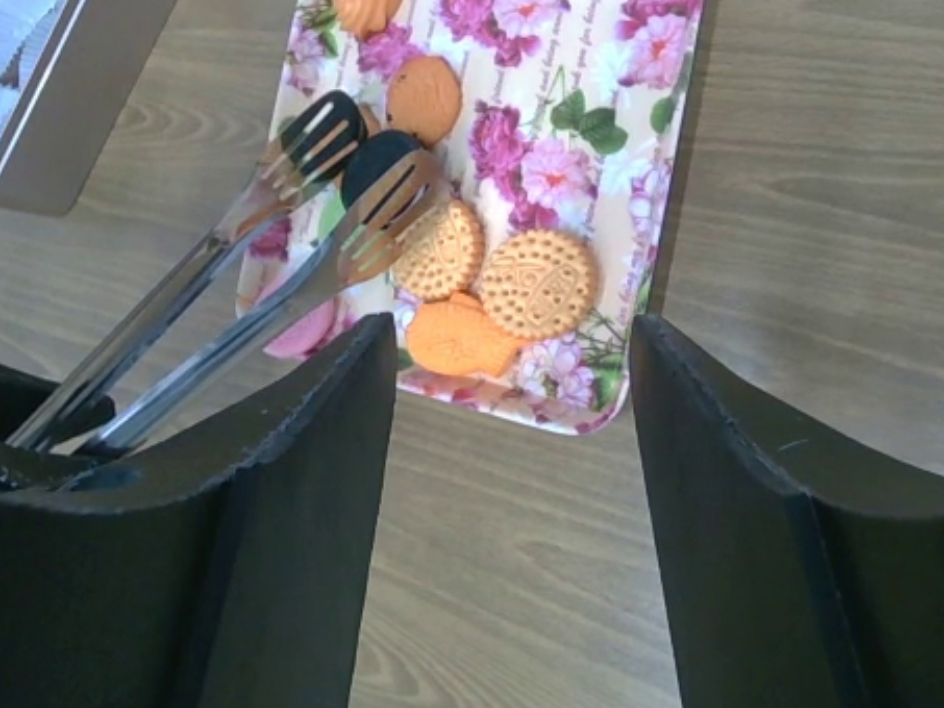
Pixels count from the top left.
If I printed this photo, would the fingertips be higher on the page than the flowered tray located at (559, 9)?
No
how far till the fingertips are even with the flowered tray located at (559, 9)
9.0 inches
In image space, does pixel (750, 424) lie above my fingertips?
No
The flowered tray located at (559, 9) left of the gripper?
No
